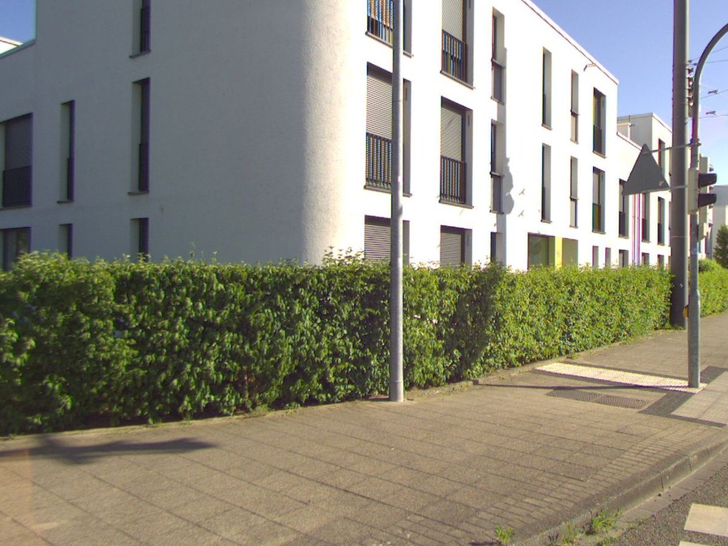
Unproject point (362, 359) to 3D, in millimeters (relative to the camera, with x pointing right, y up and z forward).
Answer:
(-3, -913, 6702)

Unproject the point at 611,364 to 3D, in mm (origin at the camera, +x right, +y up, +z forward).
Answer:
(4083, -1464, 9596)

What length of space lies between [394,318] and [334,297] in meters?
0.69

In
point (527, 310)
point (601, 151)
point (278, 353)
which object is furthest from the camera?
point (601, 151)

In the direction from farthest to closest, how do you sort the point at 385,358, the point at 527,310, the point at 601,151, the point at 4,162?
the point at 601,151 → the point at 4,162 → the point at 527,310 → the point at 385,358

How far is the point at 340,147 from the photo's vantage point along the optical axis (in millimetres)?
11136

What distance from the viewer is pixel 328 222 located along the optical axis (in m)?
11.0

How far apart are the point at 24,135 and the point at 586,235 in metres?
17.4

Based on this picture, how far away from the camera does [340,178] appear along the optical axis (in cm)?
1113

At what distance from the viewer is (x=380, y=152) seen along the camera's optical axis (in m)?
12.2

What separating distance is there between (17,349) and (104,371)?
0.68m

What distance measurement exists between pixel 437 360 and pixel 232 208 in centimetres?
556

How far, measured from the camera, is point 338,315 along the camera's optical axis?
655cm

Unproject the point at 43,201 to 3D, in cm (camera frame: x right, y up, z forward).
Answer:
(-796, 173, 1627)

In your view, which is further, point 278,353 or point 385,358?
point 385,358

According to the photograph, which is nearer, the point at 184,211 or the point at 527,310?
the point at 527,310

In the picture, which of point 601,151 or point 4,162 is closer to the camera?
point 4,162

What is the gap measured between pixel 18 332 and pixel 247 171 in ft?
20.3

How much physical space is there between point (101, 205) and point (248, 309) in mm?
9733

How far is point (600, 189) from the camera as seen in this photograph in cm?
2245

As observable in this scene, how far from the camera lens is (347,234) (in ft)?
36.9

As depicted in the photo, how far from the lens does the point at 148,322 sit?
225 inches

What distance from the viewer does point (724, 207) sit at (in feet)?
151
